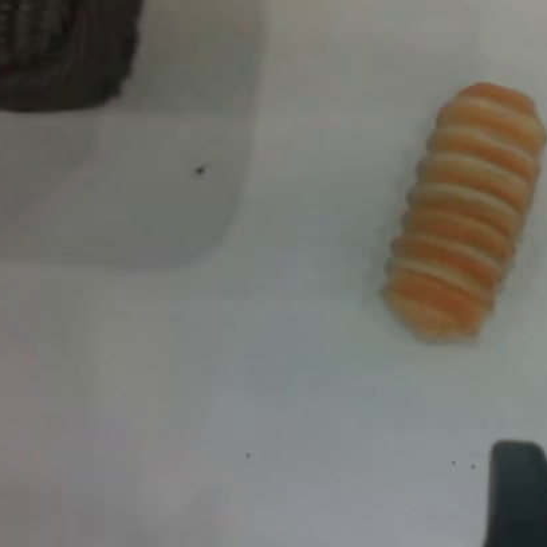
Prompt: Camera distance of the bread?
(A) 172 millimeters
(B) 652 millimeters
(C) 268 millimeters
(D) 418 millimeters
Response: D

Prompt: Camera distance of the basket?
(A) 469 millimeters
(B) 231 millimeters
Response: A

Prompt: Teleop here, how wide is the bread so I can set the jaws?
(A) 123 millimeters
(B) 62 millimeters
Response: B

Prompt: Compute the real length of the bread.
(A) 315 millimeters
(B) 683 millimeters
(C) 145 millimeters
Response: C

